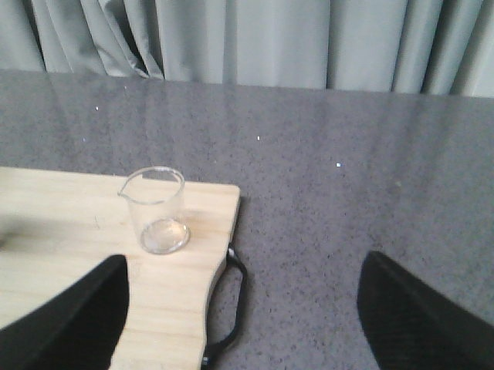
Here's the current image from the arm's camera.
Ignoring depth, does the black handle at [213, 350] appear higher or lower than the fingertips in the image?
Lower
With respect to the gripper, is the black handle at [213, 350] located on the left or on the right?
Left
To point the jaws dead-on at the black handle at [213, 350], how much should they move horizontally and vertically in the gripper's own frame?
Left: 24 millimetres / down: 129 millimetres
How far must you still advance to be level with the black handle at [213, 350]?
101 millimetres
